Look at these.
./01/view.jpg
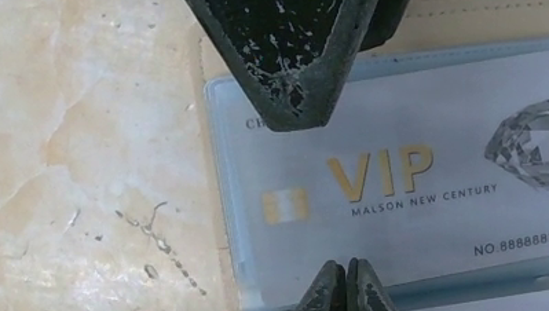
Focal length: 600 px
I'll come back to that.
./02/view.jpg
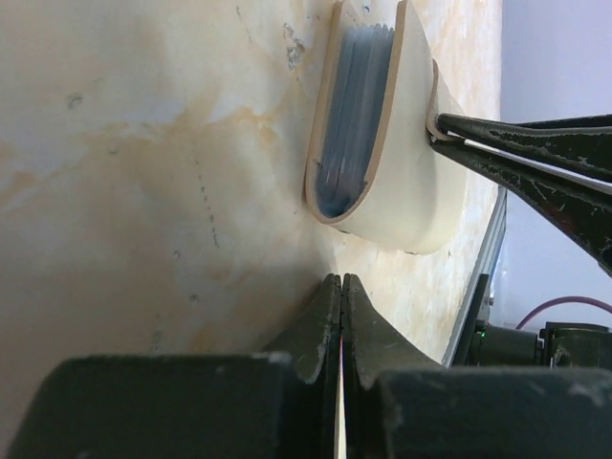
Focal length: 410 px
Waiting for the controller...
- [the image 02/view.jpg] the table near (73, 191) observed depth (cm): 7.2
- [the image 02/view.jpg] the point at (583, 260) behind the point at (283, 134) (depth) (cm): 50.2
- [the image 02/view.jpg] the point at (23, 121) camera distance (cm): 6.5
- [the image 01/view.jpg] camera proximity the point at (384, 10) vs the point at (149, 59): point at (384, 10)
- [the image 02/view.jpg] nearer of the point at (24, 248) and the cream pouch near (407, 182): point at (24, 248)
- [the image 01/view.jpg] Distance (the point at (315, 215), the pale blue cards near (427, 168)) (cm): 3.1
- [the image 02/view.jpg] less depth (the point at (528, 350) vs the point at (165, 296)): point at (165, 296)
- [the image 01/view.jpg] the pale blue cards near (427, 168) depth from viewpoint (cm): 14.8
